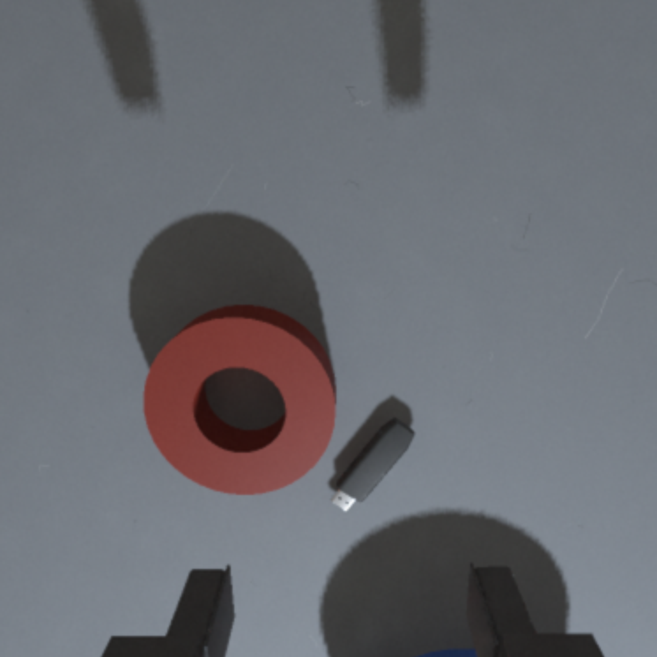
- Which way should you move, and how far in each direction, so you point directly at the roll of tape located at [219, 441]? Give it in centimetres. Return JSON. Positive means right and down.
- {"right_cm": -4.6, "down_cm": -1.3}
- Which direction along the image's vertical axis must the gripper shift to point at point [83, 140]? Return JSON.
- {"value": "up"}
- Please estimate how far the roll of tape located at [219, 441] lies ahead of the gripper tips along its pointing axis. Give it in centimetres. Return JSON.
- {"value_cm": 6.1}
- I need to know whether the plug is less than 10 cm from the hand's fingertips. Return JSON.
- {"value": true}
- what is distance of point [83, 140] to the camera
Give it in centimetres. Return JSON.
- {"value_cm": 19.0}
